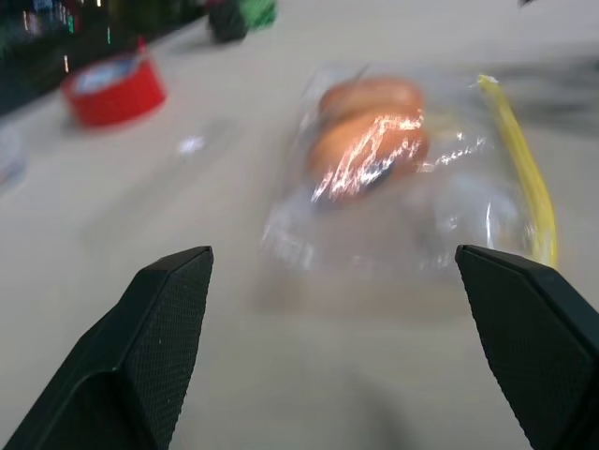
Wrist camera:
- The surface at column 125, row 211 or the surface at column 147, row 283, farther from camera?
- The surface at column 125, row 211 sits farther back.
- The surface at column 153, row 183 or the surface at column 354, row 90, farther from camera?
- The surface at column 153, row 183 sits farther back.
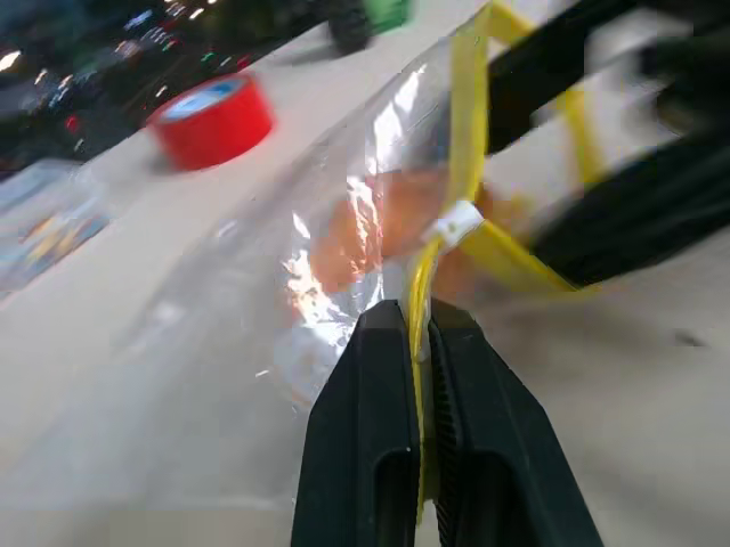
- The surface at column 32, row 217 or the surface at column 671, row 340, farther from camera?
- The surface at column 32, row 217 sits farther back.
- The surface at column 593, row 343 or the surface at column 525, row 272, farther from camera?
- The surface at column 593, row 343 sits farther back.
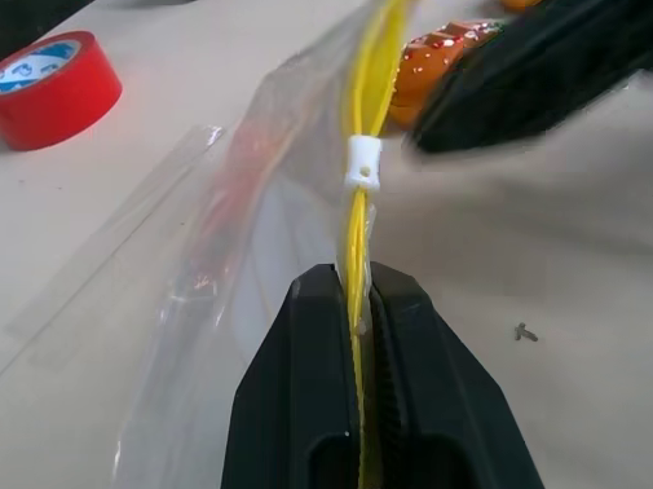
- The yellow seal strip at pixel column 366, row 118 or the surface at column 61, row 437, farther from camera?
- The surface at column 61, row 437 sits farther back.
- The surface at column 551, row 0 or the surface at column 221, row 168, farther from camera?
- The surface at column 221, row 168 sits farther back.
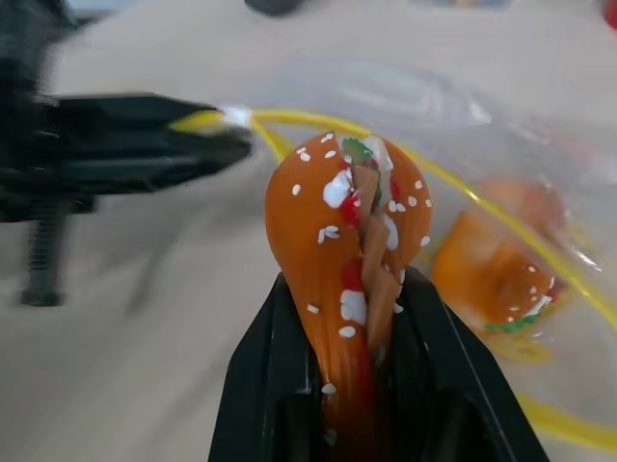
- The surface at column 79, row 182 or the surface at column 118, row 303, farther from camera?
- The surface at column 118, row 303 sits farther back.
- The surface at column 592, row 383 or the surface at column 340, row 432, farther from camera?
- The surface at column 592, row 383 sits farther back.
